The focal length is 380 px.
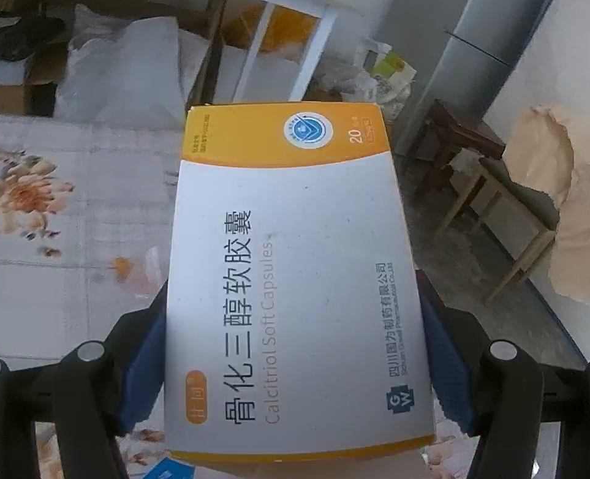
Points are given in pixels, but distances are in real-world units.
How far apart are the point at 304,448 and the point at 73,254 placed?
317 millimetres

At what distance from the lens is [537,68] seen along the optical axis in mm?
1449

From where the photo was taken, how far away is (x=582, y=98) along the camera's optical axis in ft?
4.052

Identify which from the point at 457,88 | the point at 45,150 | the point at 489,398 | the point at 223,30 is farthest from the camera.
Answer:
the point at 457,88

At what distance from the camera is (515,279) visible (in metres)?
1.481

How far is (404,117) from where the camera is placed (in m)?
1.831

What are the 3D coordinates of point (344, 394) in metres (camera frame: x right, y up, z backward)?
(0.012, -0.039, -0.088)

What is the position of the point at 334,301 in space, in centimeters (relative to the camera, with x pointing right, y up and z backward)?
(1.0, -1.7, -9.8)

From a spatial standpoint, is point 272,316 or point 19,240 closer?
point 272,316

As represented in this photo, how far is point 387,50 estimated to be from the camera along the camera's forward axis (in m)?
1.827

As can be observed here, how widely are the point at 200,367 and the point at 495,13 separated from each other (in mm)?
2041

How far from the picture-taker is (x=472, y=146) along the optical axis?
1.397 m

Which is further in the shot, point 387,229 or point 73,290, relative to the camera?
point 73,290

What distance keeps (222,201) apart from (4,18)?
1.158 meters

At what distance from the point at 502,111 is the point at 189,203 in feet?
6.537

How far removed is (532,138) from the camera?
258mm

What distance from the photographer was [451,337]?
84mm

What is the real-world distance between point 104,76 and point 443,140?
4.353 feet

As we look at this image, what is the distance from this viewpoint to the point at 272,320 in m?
0.096

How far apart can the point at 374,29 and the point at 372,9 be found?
129mm

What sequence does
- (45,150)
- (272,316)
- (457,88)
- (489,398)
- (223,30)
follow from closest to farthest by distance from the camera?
(489,398) < (272,316) < (45,150) < (223,30) < (457,88)

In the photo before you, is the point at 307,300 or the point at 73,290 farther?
the point at 73,290

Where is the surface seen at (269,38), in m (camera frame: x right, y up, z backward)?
(-0.118, 0.893, -1.508)
